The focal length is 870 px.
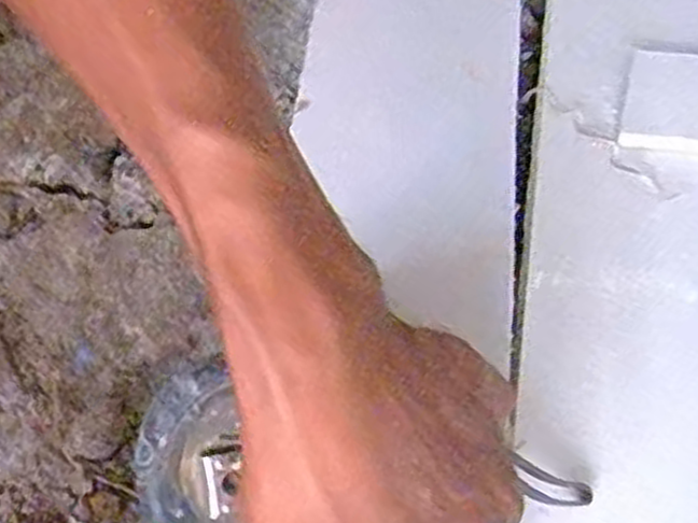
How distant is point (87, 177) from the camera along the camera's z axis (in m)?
0.43

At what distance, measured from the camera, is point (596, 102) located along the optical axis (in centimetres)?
40.4

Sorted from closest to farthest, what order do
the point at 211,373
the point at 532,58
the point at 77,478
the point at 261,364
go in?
the point at 261,364 < the point at 211,373 < the point at 77,478 < the point at 532,58

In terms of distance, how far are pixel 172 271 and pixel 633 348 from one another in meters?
0.20

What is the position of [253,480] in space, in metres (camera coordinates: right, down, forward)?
(-0.024, 0.055, 0.214)

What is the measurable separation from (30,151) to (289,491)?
288 millimetres

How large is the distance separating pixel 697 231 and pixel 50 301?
0.28 m

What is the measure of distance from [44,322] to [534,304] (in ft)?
0.72

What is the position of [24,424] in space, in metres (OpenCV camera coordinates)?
(-0.141, 0.071, 0.365)

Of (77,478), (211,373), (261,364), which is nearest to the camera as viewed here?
(261,364)

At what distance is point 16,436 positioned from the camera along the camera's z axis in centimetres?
36.2

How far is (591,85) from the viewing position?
412 mm

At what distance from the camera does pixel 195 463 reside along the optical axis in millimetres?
250

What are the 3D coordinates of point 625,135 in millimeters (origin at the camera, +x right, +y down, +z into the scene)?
(120, -55, 391)

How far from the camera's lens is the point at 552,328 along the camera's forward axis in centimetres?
35.0

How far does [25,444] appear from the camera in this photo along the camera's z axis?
0.36 m

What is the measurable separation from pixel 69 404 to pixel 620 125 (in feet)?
0.90

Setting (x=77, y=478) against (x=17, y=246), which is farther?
(x=17, y=246)

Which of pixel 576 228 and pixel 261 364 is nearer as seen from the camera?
pixel 261 364

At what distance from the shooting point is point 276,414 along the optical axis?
20.6 cm

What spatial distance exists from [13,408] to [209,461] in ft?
0.53

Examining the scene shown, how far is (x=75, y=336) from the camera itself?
1.279ft

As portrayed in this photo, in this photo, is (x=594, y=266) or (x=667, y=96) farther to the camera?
(x=667, y=96)
